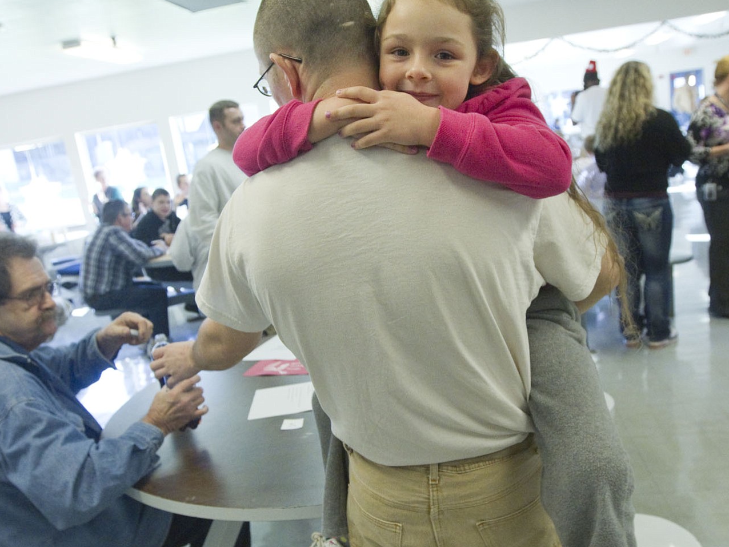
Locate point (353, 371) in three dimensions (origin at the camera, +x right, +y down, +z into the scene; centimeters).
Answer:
(-1, 14, 88)

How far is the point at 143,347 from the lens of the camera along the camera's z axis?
5456 mm

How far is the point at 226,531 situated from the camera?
163 centimetres

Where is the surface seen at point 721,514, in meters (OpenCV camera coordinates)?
(1.27, 0.86, 2.17)

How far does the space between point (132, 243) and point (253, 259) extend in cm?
427

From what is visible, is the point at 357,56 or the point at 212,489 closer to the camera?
the point at 357,56

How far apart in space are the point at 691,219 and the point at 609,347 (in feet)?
17.5

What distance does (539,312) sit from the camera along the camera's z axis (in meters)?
1.01

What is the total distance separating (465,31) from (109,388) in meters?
4.36

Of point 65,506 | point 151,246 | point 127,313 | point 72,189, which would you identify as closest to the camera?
point 65,506

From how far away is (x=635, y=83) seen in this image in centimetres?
359

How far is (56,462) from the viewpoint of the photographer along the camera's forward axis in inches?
54.9

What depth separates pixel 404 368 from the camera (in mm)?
861

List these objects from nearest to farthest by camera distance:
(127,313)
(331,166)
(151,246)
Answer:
(331,166) < (127,313) < (151,246)

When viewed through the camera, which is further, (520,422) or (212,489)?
(212,489)

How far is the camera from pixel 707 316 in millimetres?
4355

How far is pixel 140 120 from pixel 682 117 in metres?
10.4

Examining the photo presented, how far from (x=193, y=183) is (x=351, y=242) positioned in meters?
3.24

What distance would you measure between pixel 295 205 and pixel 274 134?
0.33ft

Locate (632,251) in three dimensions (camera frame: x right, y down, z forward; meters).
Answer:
(1.67, -0.14, 3.90)

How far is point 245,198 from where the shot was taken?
2.91ft

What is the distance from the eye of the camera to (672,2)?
9172mm

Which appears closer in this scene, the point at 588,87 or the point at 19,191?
the point at 588,87
